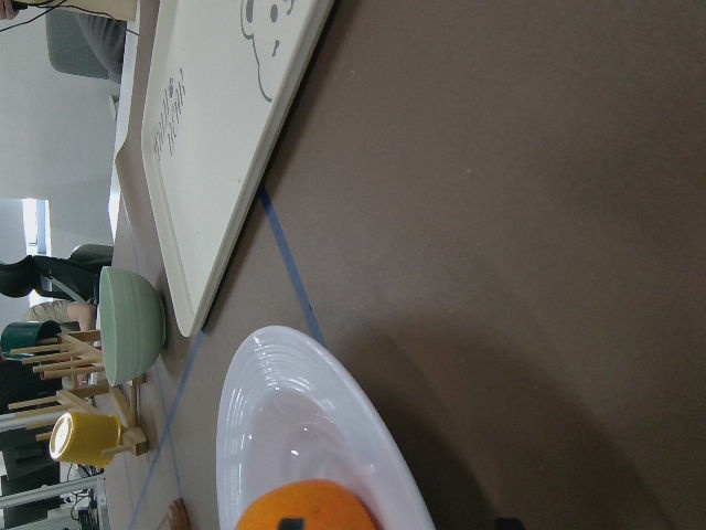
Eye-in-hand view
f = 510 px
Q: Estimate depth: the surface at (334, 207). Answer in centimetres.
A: 24.5 centimetres or so.
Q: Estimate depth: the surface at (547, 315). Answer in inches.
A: 5.8 inches from the camera.
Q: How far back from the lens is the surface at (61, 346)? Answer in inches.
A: Roughly 33.5 inches from the viewpoint.
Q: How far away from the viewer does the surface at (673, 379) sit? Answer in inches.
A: Roughly 4.7 inches from the viewpoint.
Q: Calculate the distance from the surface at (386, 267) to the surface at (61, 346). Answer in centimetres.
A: approx 82.6 centimetres
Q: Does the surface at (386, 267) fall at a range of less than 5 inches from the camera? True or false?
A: False
